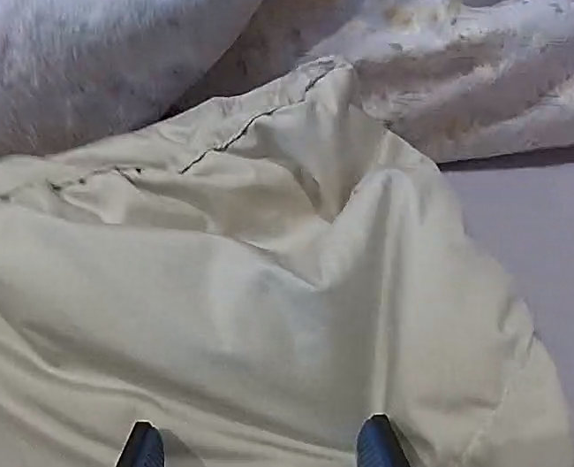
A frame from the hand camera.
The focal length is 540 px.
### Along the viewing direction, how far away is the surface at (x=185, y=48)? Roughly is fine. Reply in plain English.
Maybe 19 cm.

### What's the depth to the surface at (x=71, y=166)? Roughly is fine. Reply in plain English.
It's 17 cm away.

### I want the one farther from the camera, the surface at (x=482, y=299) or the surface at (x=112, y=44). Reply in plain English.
The surface at (x=112, y=44) is deeper.

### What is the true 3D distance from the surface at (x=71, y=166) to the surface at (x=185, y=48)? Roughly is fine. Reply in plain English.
Best guess: 6 cm.

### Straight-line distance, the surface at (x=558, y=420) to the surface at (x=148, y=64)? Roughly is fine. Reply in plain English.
About 18 cm apart.

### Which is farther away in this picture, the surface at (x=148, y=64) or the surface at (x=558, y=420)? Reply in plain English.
The surface at (x=148, y=64) is more distant.

